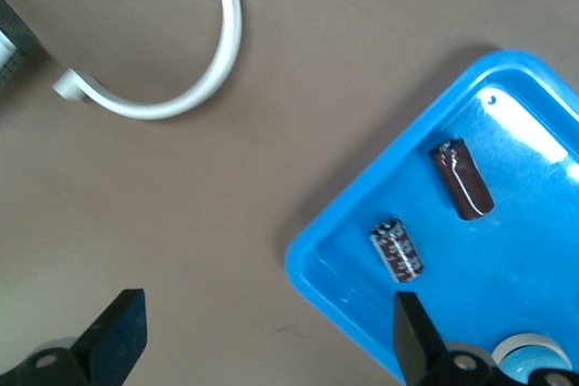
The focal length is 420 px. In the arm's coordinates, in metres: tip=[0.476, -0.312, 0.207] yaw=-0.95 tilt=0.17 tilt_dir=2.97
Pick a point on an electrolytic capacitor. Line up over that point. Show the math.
Electrolytic capacitor: at (453, 161)
Going straight down, the gripper lands at: (314, 175)
Gap right in the image: about 0.110 m
Gap up in the image: about 0.020 m
Image right, in the arm's axes = (cos(yaw), sin(yaw)) = (cos(-0.95), sin(-0.95)) = (0.582, -0.813)
Image up, in the arm's axes = (-sin(yaw), cos(yaw)) = (0.813, 0.582)
Move = gap right * image right + gap up * image up = 0.110 * (0.582, -0.813) + 0.020 * (0.813, 0.582) = (0.080, -0.078) m
Goal = tip + move = (0.476, -0.312) + (0.080, -0.078) = (0.556, -0.390) m
Length of the move = sqrt(0.080^2 + (-0.078)^2) = 0.112 m
Lined up before moving (within 0.02 m)? 0.112 >= 0.02, so no
